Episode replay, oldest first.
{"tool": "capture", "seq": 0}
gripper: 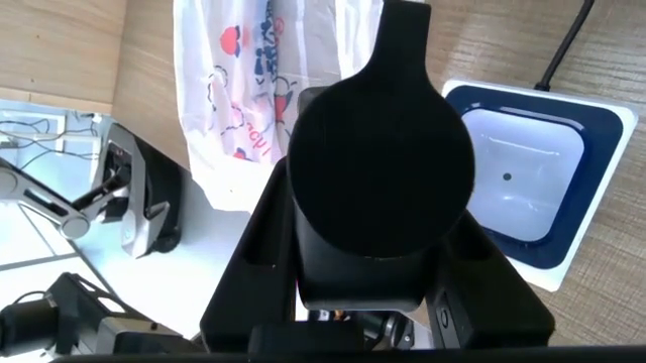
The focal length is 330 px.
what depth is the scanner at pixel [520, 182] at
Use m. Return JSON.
{"estimate_m": 0.183}
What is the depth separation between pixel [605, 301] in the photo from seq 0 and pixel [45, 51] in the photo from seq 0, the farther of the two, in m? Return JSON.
{"estimate_m": 0.293}
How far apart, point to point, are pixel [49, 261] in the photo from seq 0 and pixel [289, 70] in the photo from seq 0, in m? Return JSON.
{"estimate_m": 2.843}
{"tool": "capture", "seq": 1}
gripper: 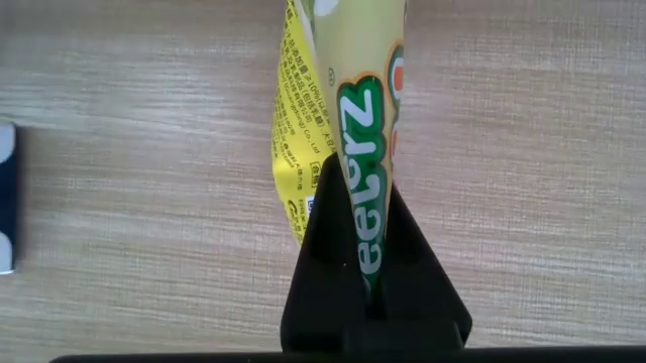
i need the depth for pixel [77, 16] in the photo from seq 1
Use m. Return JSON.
{"estimate_m": 0.243}
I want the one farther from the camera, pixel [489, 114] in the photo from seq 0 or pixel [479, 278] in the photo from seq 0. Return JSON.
{"estimate": "pixel [489, 114] in the photo from seq 0"}
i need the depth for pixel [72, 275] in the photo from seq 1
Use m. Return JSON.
{"estimate_m": 0.243}
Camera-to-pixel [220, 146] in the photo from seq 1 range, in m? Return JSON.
{"estimate_m": 0.236}
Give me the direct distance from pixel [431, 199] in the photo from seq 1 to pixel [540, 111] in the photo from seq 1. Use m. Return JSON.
{"estimate_m": 0.093}
